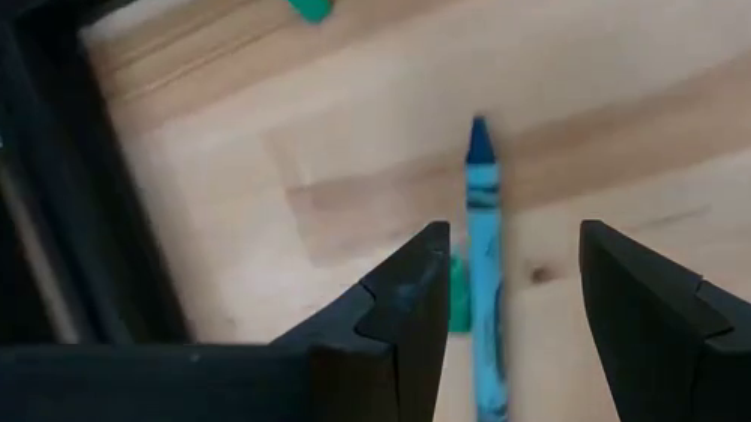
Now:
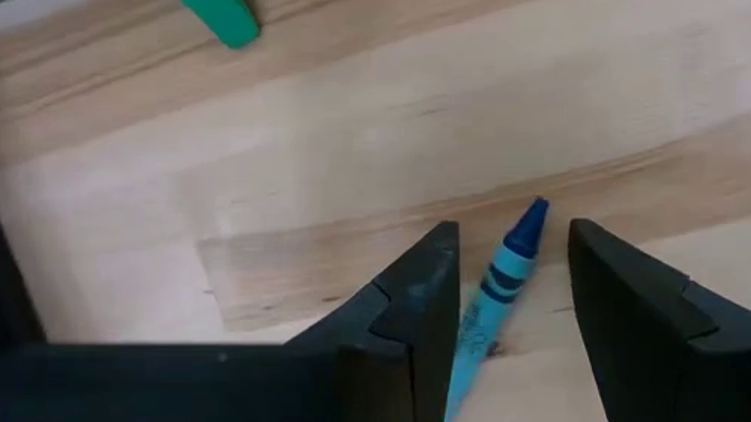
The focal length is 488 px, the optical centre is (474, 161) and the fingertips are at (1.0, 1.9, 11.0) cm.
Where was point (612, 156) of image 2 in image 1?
[640, 92]
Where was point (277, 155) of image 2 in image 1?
[349, 110]
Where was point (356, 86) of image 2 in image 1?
[412, 47]
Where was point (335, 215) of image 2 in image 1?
[397, 159]
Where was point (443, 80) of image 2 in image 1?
[486, 37]
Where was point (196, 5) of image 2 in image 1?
out of view
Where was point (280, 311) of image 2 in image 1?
[357, 246]
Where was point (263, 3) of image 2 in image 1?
out of view
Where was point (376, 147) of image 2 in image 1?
[430, 100]
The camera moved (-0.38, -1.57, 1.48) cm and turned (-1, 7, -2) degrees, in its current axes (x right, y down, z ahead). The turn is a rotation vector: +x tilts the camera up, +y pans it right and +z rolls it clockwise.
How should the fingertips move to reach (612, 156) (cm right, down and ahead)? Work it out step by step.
In image 1: (640, 92)
Lens distortion: small
Corrected for the turn = (640, 92) rotated by (1, -7, 2) degrees = (579, 90)
Parallax in y = 90 - 156 = -66 px
Pixels from centre = 90 - 161 = -71 px
Depth = (focal length × move down - pixels from centre × move ahead) / parallax = (488 × (-1.57) - (-71) × 1.48) / (-66) = (-766.16 - (-105.08)) / (-66) = -661.08 / (-66) = 10.0 cm
Right of the camera = (x - centre x) × depth / focal length = (612 - 474) × 10.0 / 488 = 2.8 cm
Down from the camera = (y - centre y) × depth / focal length = (156 - 161) × 10.0 / 488 = -0.1 cm
Offset = (right, down, depth) - fingertips = (2.8, -0.1, 10.0) - (1.0, 1.9, 11.0) = (1.8, -2.0, -1.0) cm
Between the fingers? no
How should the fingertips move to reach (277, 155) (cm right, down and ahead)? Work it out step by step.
In image 1: (349, 110)
Lens distortion: small
Corrected for the turn = (349, 110) rotated by (1, -7, 2) degrees = (285, 94)
Parallax in y = 94 - 155 = -61 px
Pixels from centre = 94 - 161 = -67 px
Depth = (focal length × move down - pixels from centre × move ahead) / parallax = (488 × (-1.57) - (-67) × 1.48) / (-61) = (-766.16 - (-99.16)) / (-61) = -667 / (-61) = 10.9 cm
Right of the camera = (x - centre x) × depth / focal length = (277 - 474) × 10.9 / 488 = -4.4 cm
Down from the camera = (y - centre y) × depth / focal length = (155 - 161) × 10.9 / 488 = -0.1 cm
Offset = (right, down, depth) - fingertips = (-4.4, -0.1, 10.9) - (1.0, 1.9, 11.0) = (-5.4, -2.0, -0.1) cm
Between the fingers? no
